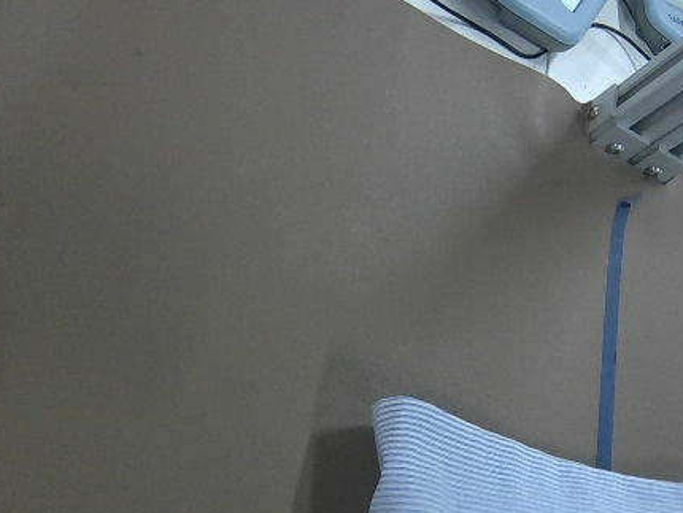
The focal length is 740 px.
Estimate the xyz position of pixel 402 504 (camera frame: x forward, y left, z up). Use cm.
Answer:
(28.8, -2.4, -9.9)

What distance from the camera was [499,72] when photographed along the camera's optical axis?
1.437 feet

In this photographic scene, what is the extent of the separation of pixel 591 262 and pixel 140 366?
0.838ft

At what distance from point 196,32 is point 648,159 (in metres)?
0.272

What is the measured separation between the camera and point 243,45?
1.196ft

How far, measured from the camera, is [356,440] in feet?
1.024

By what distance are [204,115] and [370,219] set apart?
9.0 centimetres

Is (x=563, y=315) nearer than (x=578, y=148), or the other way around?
(x=563, y=315)

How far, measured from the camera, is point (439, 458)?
0.306m

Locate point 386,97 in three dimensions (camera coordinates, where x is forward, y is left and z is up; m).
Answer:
(0.392, -0.024, 0.083)

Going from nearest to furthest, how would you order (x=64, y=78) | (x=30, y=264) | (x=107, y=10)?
1. (x=30, y=264)
2. (x=64, y=78)
3. (x=107, y=10)

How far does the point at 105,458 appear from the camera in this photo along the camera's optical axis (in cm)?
26.7

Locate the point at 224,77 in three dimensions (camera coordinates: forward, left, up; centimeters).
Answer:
(35.3, 5.4, 8.3)

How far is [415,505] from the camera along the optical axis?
29.0cm

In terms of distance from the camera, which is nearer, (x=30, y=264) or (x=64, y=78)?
(x=30, y=264)

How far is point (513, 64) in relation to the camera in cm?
44.6

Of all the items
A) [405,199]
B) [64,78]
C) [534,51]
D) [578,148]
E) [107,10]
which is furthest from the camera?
[534,51]

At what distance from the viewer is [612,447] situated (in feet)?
1.212

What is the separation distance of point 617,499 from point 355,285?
164 mm

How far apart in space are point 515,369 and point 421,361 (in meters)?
0.054

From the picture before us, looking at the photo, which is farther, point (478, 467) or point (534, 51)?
point (534, 51)

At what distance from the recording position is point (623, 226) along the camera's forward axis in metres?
0.435

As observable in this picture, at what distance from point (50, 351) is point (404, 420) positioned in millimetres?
138
